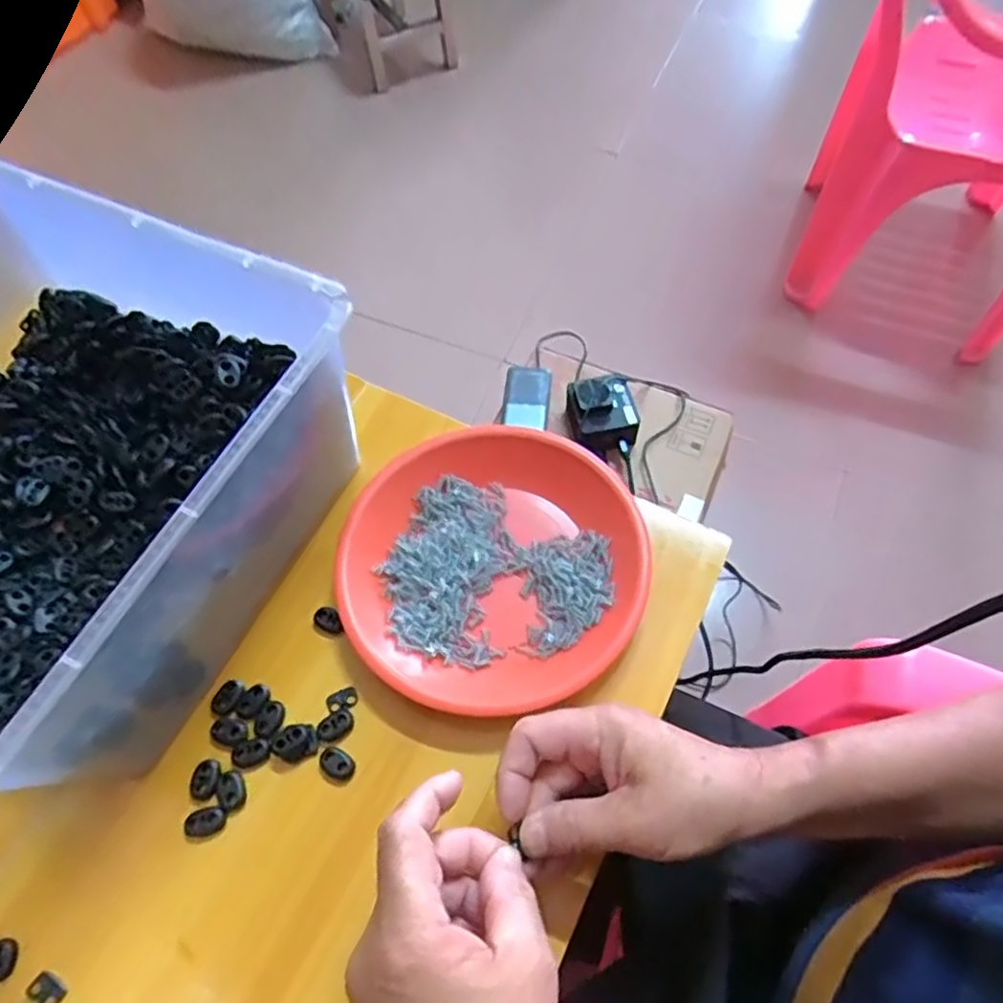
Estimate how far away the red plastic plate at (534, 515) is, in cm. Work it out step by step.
Edge pixels: (334, 570), (651, 570)
Physical size ≈ 20.6 cm
Size in pixels = 651 − 334 = 317 px
Focal length ≈ 670 px
Depth = focal length × physical size ÷ size in pixels = 670 × 20.6 ÷ 317 = 43.5 cm
